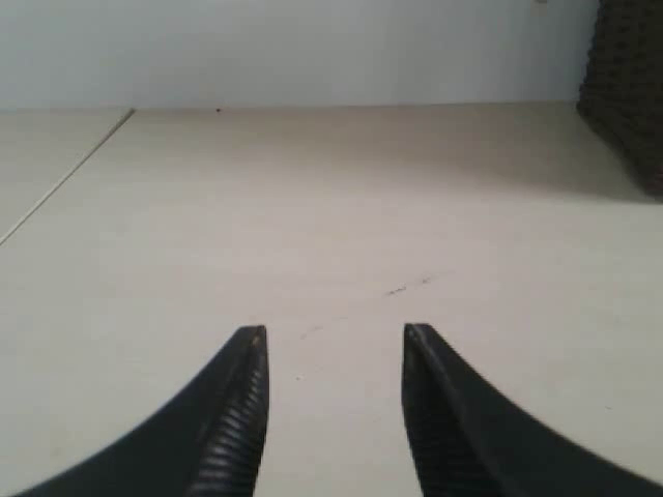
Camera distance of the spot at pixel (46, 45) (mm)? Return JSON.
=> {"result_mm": 671}
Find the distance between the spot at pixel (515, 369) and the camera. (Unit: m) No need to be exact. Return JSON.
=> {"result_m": 0.32}
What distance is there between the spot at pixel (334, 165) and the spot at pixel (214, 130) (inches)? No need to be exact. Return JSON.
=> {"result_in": 7}
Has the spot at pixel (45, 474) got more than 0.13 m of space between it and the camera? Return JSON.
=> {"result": true}
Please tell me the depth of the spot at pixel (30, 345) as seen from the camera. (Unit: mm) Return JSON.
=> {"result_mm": 363}
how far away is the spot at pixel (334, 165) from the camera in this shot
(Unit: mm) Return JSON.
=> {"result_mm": 549}
